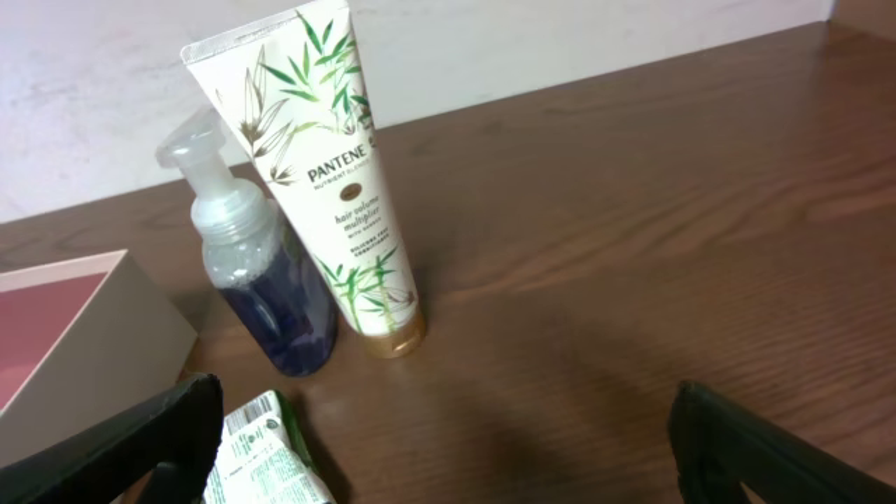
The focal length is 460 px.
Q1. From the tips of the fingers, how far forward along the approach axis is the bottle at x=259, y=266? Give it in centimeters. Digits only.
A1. 15.9

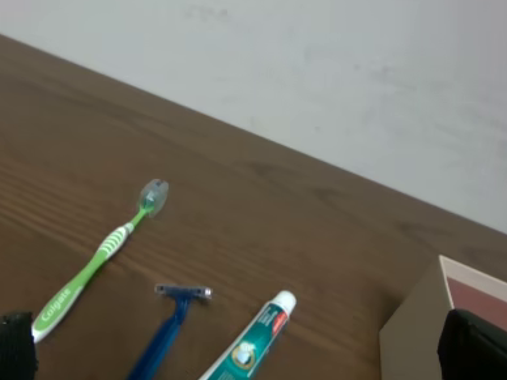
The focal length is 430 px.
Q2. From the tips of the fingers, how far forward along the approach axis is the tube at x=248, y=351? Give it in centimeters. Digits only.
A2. 13.3

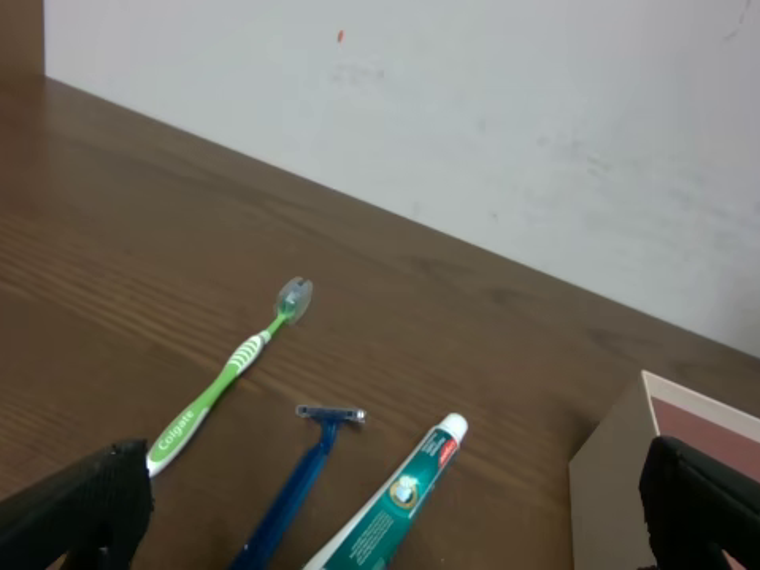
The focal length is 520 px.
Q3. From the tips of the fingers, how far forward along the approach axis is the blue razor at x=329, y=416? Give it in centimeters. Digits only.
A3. 18.5

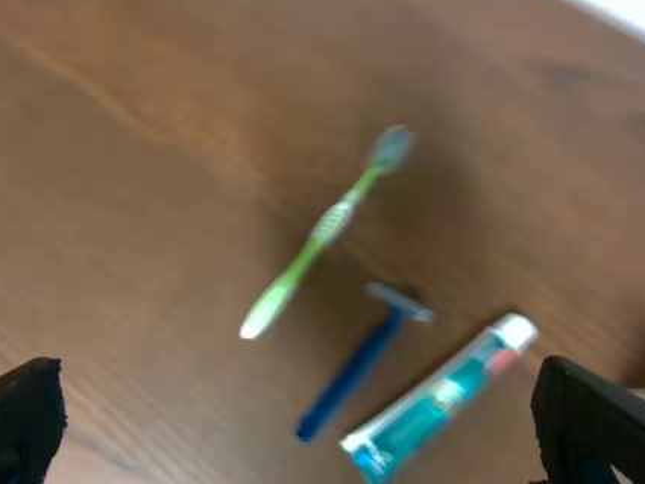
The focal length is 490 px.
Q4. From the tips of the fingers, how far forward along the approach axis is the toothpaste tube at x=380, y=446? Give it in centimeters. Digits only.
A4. 13.7

